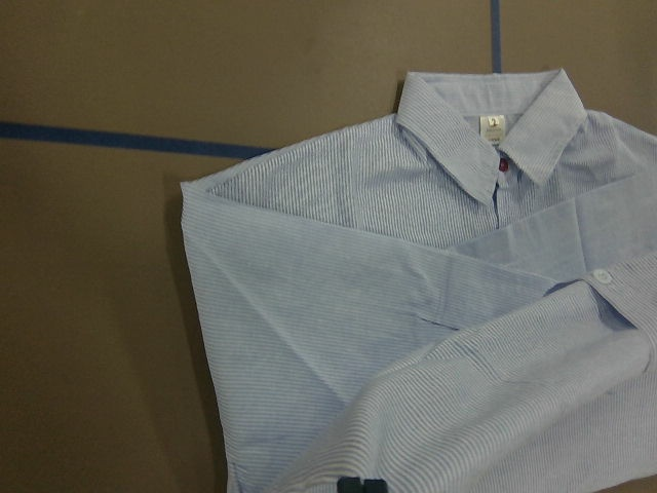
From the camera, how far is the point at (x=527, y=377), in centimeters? 26.7 cm.
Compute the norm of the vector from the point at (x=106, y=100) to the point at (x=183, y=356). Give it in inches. Somewhere around 7.0 in.
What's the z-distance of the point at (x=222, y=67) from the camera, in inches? It's 13.3 in away.
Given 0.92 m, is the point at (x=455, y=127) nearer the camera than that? Yes
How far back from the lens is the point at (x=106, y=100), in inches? Depth: 12.3 in.
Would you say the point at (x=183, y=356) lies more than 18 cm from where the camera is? Yes
